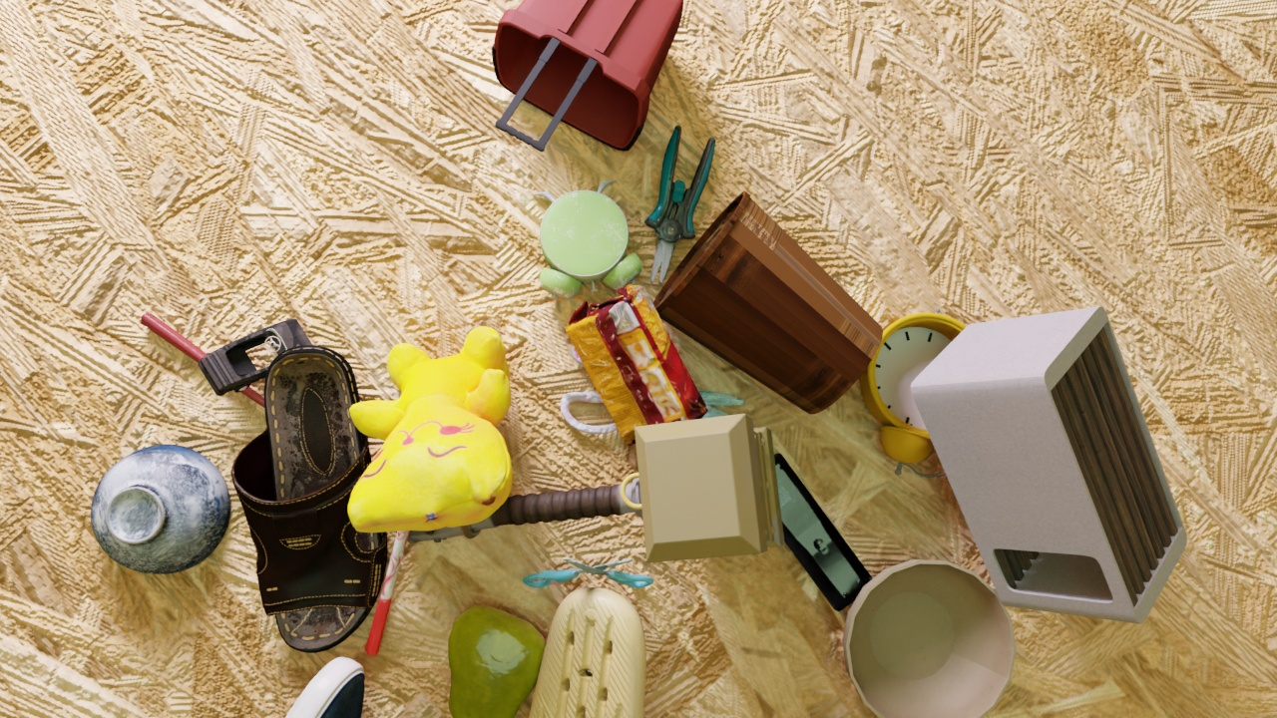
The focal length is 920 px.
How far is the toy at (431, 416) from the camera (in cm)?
75.1
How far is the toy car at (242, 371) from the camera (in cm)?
79.7
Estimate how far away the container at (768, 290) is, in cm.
80.1
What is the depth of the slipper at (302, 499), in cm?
77.7
